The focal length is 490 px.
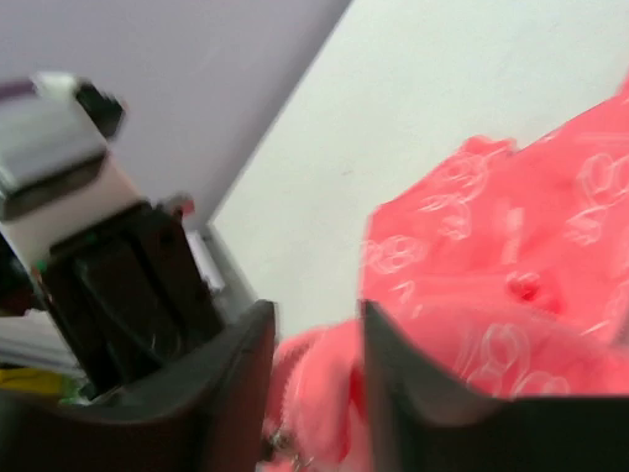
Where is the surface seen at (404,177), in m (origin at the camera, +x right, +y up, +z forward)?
(0.100, 0.065, 0.536)

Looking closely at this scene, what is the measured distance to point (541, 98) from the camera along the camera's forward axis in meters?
0.44

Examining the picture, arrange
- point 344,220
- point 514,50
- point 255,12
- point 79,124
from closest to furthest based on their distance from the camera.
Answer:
1. point 79,124
2. point 514,50
3. point 344,220
4. point 255,12

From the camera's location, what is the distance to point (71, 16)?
2.222 ft

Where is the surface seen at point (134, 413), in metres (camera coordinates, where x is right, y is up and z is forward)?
(-0.024, -0.024, 0.064)

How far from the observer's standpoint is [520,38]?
0.49 m

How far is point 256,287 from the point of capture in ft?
2.20

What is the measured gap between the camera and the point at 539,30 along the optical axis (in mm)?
473

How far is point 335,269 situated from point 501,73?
273mm

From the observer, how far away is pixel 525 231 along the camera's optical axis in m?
0.34

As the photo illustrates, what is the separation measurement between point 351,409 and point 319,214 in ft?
1.48

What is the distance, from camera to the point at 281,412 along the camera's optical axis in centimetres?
20.3

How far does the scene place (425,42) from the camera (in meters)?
0.60

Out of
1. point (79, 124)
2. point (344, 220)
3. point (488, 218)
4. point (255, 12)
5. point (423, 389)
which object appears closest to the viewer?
point (423, 389)

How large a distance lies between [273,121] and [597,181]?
60.3 cm

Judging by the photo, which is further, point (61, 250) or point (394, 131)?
point (394, 131)

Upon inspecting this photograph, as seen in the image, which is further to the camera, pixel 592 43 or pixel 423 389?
pixel 592 43

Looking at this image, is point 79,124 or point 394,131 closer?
point 79,124

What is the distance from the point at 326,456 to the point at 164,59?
70.2 cm

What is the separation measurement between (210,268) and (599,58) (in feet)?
1.92

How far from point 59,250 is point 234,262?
53.7 cm

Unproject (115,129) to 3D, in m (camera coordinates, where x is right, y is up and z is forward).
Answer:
(-0.081, 0.043, 0.203)

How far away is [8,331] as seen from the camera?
782 mm
